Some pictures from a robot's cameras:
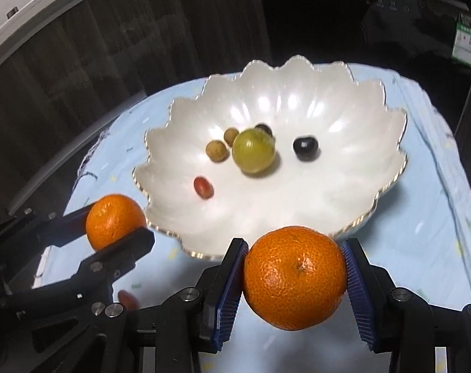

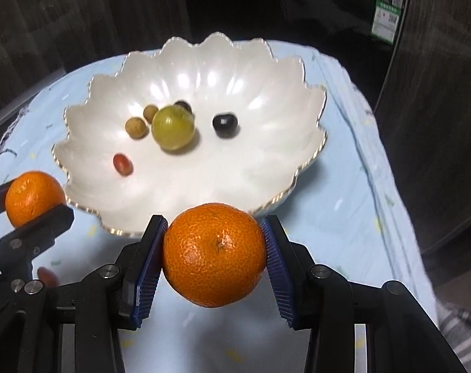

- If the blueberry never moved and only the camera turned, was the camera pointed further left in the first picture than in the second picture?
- Yes
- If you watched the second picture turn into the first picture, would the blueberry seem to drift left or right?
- Right
